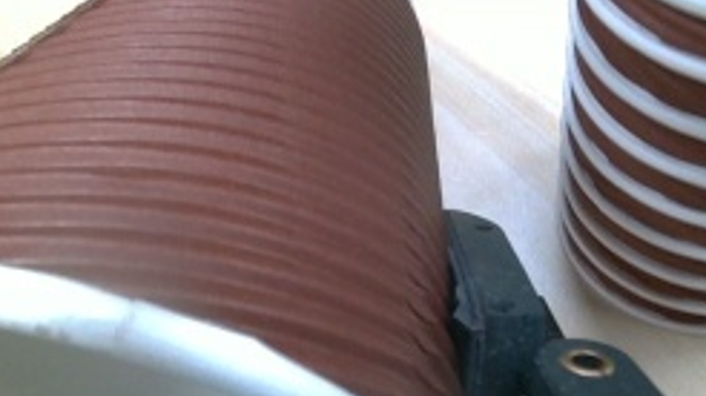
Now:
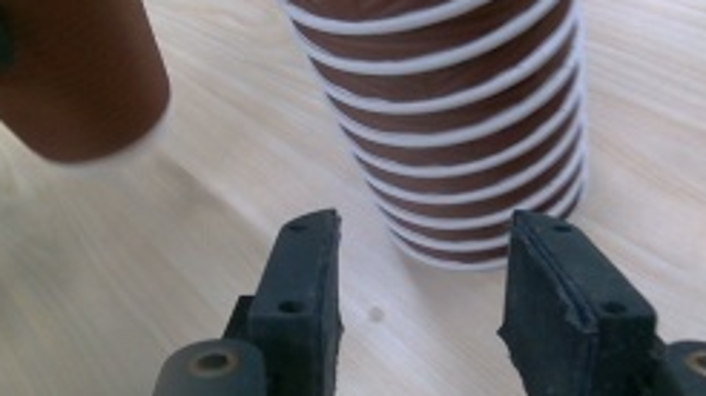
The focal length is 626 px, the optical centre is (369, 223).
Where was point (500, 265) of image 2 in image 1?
out of view
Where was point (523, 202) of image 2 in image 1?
out of view
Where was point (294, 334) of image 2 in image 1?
on the gripper
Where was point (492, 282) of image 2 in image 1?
[701, 351]
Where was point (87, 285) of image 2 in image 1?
hidden
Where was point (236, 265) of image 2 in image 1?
hidden
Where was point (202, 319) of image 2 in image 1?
hidden
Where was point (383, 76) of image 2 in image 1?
out of view
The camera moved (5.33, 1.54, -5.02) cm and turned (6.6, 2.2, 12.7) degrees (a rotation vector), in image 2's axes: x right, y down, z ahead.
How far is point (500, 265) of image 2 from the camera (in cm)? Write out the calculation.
Same point in image 1: out of view, so can't triangulate
Estimated depth ~ 23.6 cm
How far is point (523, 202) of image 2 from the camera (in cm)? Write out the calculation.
Same point in image 1: out of view, so can't triangulate
Estimated depth ~ 21.2 cm
